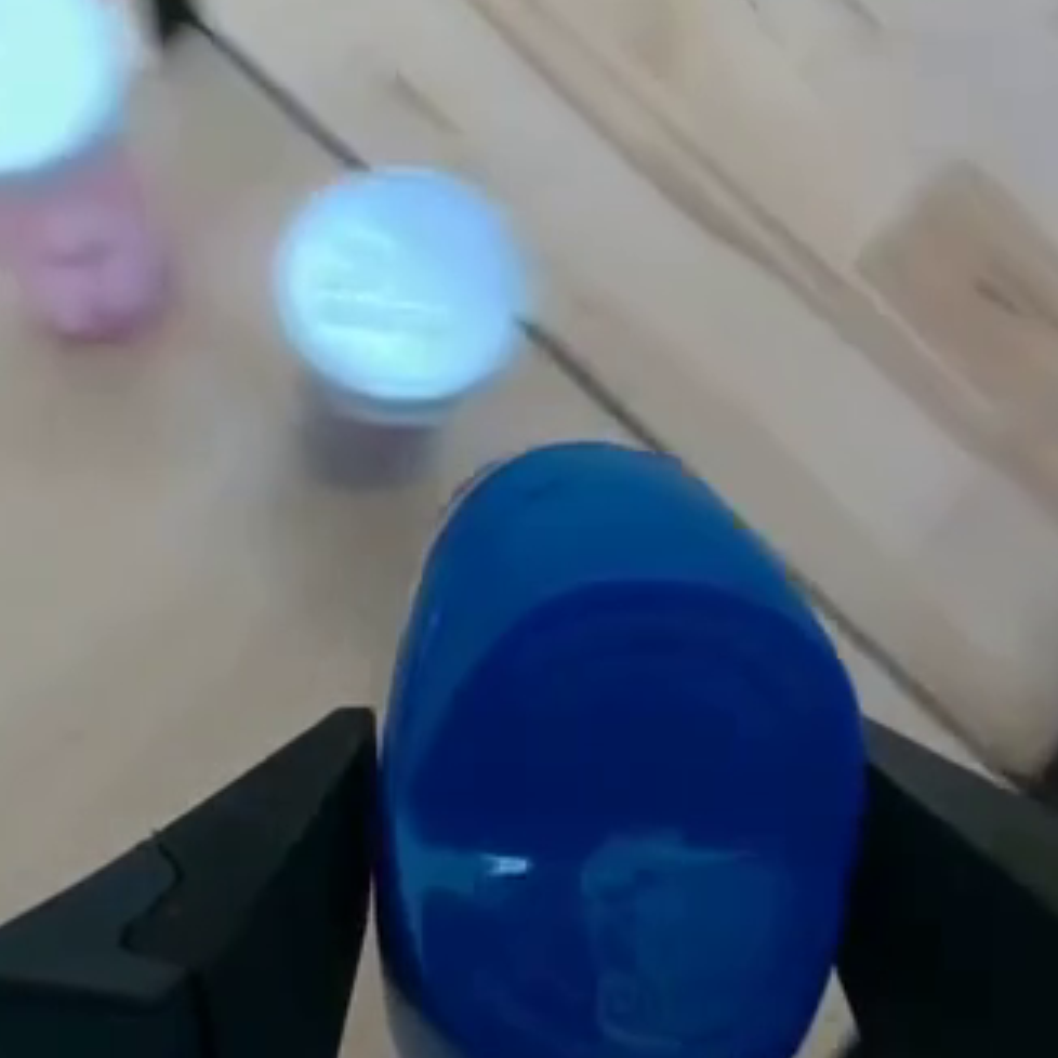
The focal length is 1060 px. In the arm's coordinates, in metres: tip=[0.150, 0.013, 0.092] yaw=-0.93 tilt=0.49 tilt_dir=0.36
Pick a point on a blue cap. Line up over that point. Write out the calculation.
Blue cap: pixel (621, 751)
Where the gripper would land: (593, 752)
Offset right in the image ~ -0.006 m, after correcting for the viewing angle (in raw pixels, the point is right of the landing spot)
Offset up in the image ~ 0.002 m
Image right, in the arm's axes = (cos(yaw), sin(yaw)) = (cos(-0.93), sin(-0.93)) = (0.598, -0.802)
Image up, in the arm's axes = (-sin(yaw), cos(yaw)) = (0.802, 0.598)
Move = offset right * image right + offset up * image up = -0.006 * (0.598, -0.802) + 0.002 * (0.802, 0.598) = (-0.002, 0.006) m
Goal = tip + move = (0.150, 0.013) + (-0.002, 0.006) = (0.148, 0.019) m
Distance to move = sqrt((-0.002)**2 + 0.006**2) = 0.006 m
Lined up before the move (within 0.02 m)? 0.006 < 0.02, so yes
